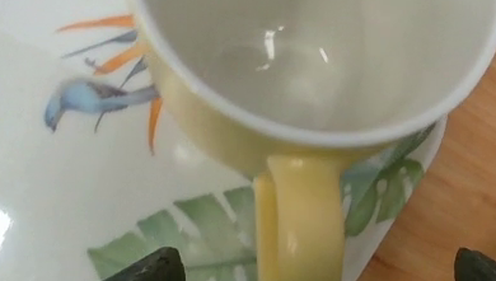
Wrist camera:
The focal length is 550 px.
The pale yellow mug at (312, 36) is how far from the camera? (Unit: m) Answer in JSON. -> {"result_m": 0.199}
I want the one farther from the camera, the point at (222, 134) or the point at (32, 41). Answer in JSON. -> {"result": "point at (32, 41)"}
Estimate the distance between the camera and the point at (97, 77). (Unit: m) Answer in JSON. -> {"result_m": 0.207}
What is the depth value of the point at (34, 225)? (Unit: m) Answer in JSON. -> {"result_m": 0.196}
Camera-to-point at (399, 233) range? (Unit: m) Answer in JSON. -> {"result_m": 0.207}
